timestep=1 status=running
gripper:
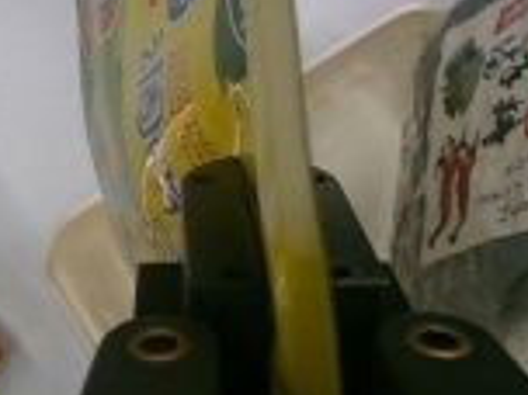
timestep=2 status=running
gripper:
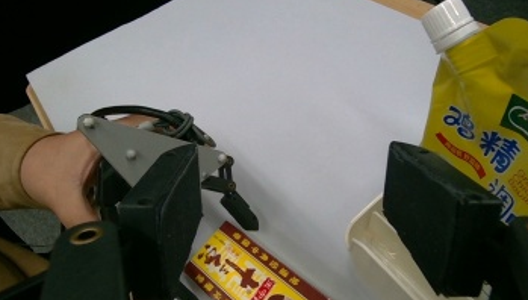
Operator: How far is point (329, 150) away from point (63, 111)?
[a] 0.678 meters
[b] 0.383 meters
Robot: [b]
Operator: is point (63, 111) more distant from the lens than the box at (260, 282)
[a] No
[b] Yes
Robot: [b]
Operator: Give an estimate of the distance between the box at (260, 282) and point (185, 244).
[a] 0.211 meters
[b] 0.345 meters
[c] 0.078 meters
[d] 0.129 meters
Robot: [a]
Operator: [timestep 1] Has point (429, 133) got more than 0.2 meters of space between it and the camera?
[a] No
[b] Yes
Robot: [b]
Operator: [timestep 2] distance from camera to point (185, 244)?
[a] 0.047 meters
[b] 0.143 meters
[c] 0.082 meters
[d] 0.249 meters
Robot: [c]
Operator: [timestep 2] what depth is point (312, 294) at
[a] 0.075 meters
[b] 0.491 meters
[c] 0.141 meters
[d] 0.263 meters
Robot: [d]
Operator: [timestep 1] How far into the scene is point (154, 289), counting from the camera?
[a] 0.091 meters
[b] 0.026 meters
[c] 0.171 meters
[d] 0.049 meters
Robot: [a]
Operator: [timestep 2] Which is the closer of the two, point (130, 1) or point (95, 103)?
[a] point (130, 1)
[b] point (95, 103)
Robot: [b]
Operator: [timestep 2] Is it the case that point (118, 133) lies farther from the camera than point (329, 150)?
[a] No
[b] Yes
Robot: [a]
